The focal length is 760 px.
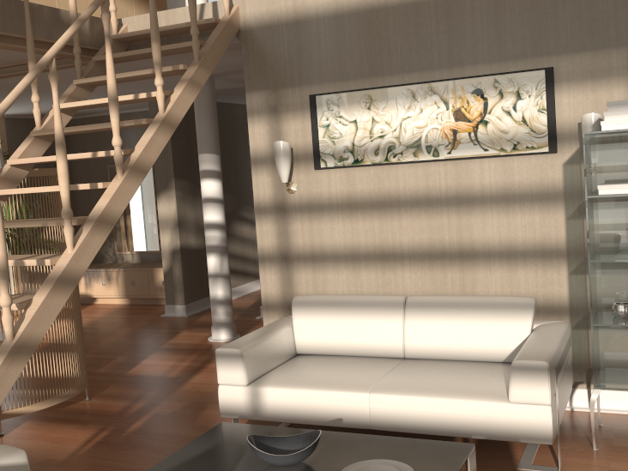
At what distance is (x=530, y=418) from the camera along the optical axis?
3.50m

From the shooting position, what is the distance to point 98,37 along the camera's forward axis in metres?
5.41

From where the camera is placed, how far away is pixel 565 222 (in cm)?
441

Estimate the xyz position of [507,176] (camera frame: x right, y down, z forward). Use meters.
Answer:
(1.15, -0.35, 4.52)

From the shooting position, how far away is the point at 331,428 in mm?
4457

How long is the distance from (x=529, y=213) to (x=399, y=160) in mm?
856

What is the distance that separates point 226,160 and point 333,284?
14.7 ft

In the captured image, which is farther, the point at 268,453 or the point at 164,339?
the point at 164,339

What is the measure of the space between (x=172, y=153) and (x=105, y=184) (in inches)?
169

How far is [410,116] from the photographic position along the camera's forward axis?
4702mm

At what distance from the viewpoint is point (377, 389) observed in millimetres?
3852

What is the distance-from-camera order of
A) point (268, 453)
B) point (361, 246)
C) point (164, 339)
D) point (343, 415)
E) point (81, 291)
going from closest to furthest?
point (268, 453)
point (343, 415)
point (361, 246)
point (164, 339)
point (81, 291)

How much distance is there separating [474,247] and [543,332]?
0.82 metres

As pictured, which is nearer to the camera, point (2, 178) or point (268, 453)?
point (268, 453)

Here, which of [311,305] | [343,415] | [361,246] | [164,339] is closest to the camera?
[343,415]

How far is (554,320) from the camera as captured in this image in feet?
14.8

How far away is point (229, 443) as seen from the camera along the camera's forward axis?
137 inches

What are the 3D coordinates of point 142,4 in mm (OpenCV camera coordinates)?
(-1709, -2305, 7560)

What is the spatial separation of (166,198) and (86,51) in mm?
3013

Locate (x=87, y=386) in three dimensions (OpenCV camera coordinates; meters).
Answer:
(-1.59, 1.06, 5.36)

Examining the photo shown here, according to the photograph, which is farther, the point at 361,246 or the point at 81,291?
the point at 81,291

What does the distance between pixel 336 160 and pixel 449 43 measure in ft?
3.32

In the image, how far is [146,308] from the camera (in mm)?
8986
